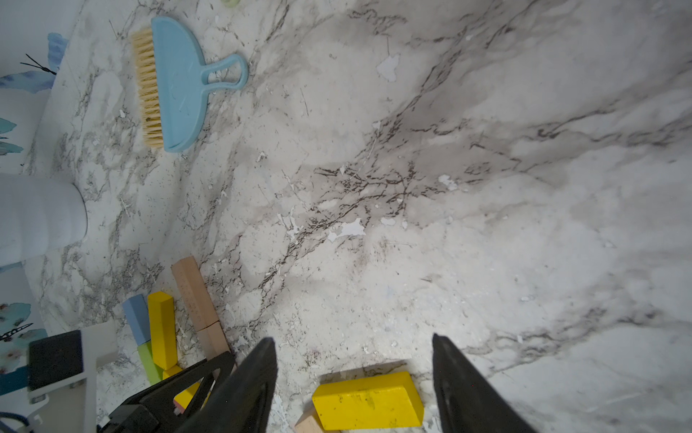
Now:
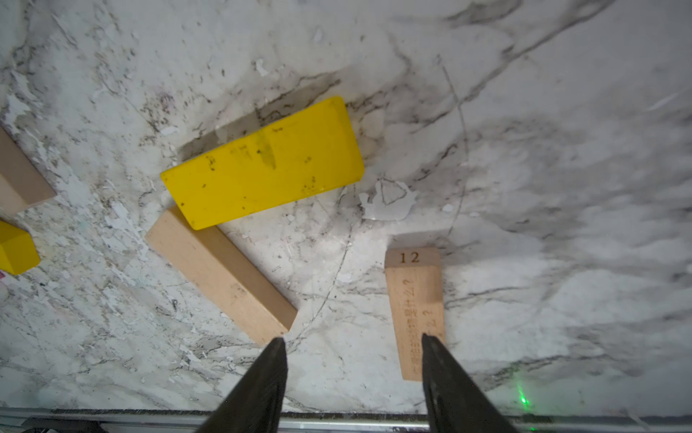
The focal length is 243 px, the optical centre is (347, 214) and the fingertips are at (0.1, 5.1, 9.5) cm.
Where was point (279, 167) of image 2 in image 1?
[376, 409]
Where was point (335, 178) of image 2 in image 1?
[407, 421]
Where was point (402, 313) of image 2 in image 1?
out of view
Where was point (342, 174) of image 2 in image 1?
[411, 420]
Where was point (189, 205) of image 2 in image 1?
[324, 416]
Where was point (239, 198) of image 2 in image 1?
[353, 419]
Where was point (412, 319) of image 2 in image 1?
out of view
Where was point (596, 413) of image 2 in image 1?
out of view
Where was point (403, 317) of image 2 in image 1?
out of view
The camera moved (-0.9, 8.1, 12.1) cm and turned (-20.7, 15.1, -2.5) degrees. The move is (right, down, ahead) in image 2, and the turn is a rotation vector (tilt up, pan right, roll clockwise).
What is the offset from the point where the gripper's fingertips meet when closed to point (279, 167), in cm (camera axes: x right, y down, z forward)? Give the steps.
In image 1: (376, 409)
Lens distortion: small, but non-square pixels can throw off triangulation
Depth ≈ 9.7 cm
Right of the camera = (x - centre x) · depth / focal length = (279 - 347) · 9.7 / 243 = -2.7 cm
Down from the camera = (y - centre y) · depth / focal length = (167 - 214) · 9.7 / 243 = -1.9 cm
Offset = (right, down, depth) - fingertips = (-2.7, -1.9, 9.7) - (0.1, 5.1, 9.5) = (-2.8, -7.0, 0.2) cm
Between the fingers? no
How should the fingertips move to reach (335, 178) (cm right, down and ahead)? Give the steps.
In image 1: (407, 421)
Lens distortion: small, but non-square pixels can throw off triangulation
Depth ≈ 9.4 cm
Right of the camera = (x - centre x) · depth / focal length = (335 - 347) · 9.4 / 243 = -0.5 cm
Down from the camera = (y - centre y) · depth / focal length = (178 - 214) · 9.4 / 243 = -1.4 cm
Offset = (right, down, depth) - fingertips = (-0.5, -1.4, 9.4) - (0.1, 5.1, 9.5) = (-0.6, -6.5, -0.1) cm
Between the fingers? no
